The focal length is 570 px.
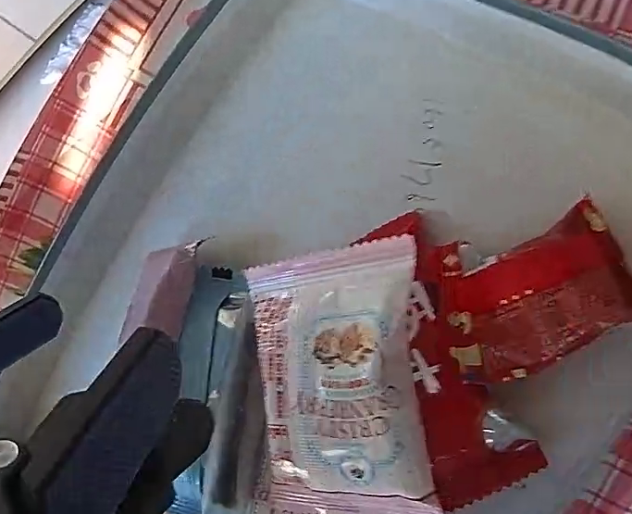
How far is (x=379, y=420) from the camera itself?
13.9 cm

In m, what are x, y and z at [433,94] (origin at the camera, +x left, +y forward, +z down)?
(-0.041, 0.195, -0.058)

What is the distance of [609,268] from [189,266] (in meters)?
0.14

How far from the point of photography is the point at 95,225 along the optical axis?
0.768 feet

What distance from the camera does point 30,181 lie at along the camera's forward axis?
0.777 feet

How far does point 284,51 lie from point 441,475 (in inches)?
6.96

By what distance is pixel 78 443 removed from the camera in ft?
0.25

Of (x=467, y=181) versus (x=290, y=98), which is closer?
(x=467, y=181)

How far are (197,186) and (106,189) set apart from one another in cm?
3.9

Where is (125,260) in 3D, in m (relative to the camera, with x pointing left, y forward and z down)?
(0.086, 0.248, 0.004)

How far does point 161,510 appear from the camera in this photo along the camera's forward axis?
0.13 m

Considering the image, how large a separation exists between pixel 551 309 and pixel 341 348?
0.06 metres

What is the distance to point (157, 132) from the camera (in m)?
0.23

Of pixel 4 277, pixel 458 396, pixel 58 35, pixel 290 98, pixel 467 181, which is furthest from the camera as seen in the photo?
pixel 58 35

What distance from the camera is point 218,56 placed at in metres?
0.23

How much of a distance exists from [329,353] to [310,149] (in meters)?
0.09

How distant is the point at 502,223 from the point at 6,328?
0.560ft

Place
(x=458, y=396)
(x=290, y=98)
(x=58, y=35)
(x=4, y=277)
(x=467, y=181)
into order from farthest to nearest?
(x=58, y=35) > (x=4, y=277) > (x=290, y=98) > (x=467, y=181) > (x=458, y=396)

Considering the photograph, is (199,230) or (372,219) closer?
(372,219)

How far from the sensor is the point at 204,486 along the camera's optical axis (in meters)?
0.18

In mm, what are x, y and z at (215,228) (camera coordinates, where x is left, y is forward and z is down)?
(41, 228, -11)

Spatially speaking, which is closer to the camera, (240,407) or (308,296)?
(308,296)

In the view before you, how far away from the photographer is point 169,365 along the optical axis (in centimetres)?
10.5
